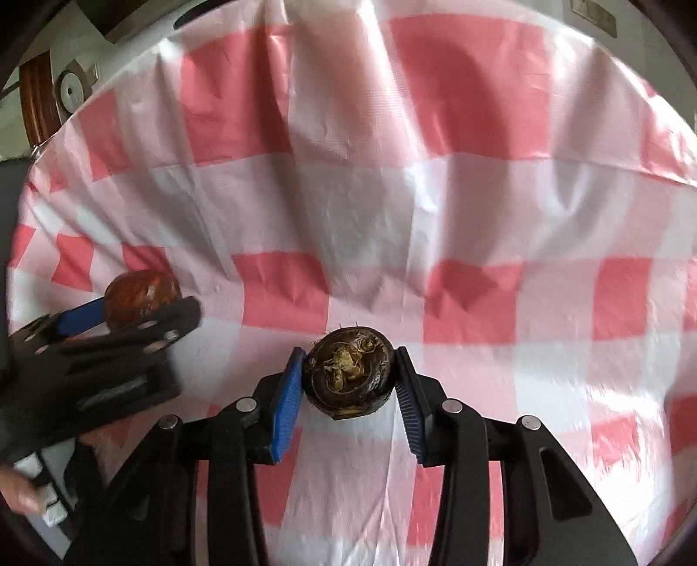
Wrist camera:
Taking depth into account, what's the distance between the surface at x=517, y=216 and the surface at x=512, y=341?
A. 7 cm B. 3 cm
A.
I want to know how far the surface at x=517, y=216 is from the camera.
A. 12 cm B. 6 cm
A.
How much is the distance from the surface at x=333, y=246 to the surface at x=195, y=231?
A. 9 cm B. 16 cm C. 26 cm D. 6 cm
A.
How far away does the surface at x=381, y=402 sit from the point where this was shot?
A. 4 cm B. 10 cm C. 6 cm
B.
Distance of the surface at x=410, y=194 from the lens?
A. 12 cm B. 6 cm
A.
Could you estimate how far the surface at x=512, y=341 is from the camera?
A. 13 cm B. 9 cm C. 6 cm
A.
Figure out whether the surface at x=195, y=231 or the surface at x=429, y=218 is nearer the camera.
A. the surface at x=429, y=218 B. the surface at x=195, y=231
A.
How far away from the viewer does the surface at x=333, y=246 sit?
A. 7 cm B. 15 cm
B.
